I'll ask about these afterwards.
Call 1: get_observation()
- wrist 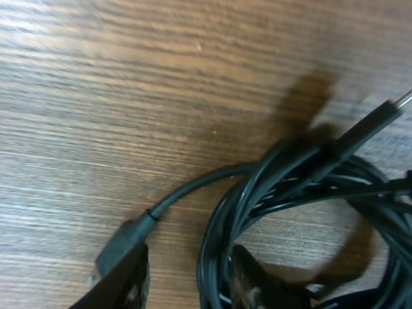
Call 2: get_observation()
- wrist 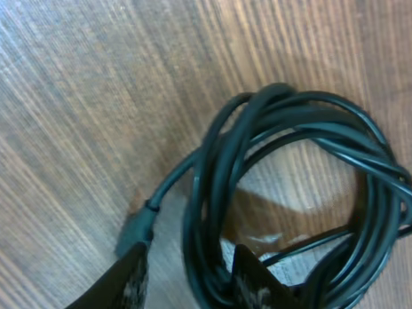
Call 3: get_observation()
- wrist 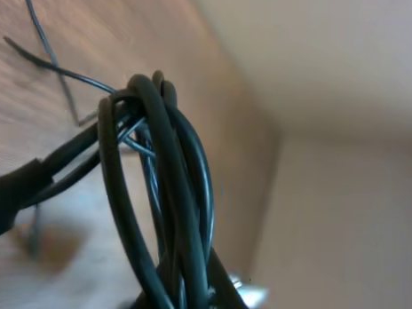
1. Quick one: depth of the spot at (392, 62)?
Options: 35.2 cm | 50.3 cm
50.3 cm
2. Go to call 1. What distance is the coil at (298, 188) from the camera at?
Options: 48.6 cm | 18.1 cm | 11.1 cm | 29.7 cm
11.1 cm
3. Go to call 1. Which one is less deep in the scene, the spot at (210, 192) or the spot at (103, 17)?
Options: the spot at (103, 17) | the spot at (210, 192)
the spot at (103, 17)
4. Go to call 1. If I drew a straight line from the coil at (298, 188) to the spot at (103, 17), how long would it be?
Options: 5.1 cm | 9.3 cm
9.3 cm
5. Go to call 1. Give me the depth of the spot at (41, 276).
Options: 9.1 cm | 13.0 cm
13.0 cm
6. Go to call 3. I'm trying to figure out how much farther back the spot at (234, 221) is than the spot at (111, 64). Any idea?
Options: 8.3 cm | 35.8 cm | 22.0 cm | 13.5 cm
35.8 cm
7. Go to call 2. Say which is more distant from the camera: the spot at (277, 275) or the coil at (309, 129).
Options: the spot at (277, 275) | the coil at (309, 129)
the spot at (277, 275)
